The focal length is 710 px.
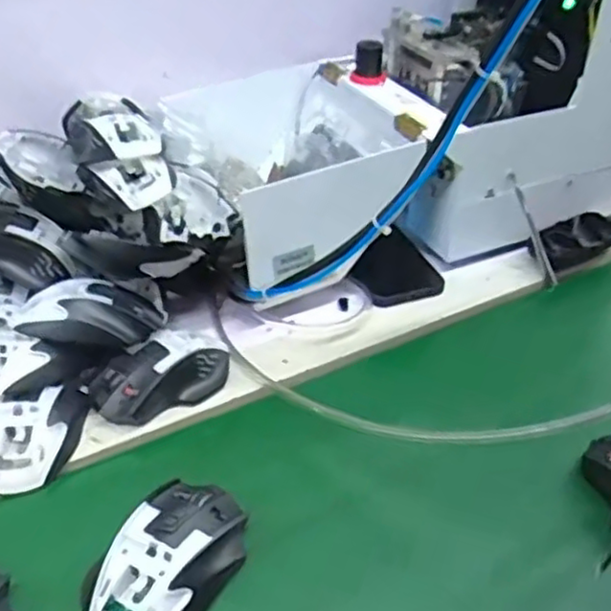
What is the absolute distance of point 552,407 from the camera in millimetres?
620

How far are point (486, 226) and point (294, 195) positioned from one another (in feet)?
0.811

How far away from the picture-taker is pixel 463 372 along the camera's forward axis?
2.078 feet

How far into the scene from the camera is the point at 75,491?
50.1 cm

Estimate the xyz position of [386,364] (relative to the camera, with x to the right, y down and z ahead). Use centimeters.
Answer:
(7.2, 5.2, 62.5)

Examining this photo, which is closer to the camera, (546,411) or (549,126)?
(546,411)

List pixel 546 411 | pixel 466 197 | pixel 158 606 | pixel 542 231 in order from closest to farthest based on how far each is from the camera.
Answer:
1. pixel 158 606
2. pixel 546 411
3. pixel 466 197
4. pixel 542 231

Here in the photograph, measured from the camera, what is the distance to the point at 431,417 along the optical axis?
606mm

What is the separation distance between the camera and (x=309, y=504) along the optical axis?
51.3 cm

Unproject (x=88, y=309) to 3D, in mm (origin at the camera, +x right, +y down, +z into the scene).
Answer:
(-165, 3, 546)

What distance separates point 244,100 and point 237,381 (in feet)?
1.023

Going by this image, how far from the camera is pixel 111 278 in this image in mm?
602

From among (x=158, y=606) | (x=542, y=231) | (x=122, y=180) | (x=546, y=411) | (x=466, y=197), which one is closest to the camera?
(x=158, y=606)

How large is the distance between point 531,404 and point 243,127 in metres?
0.410

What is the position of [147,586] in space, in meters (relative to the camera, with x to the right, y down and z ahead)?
(-0.093, 0.166, 0.425)

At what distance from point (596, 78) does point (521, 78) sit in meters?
0.077

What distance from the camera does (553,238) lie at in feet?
2.407

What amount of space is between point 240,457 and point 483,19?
19.81 inches

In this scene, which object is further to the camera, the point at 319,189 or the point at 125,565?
the point at 319,189

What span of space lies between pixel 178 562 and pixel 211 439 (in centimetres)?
12.8

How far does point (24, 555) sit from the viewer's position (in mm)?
462

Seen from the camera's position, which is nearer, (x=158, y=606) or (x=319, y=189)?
(x=158, y=606)

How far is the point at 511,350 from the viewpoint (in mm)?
657
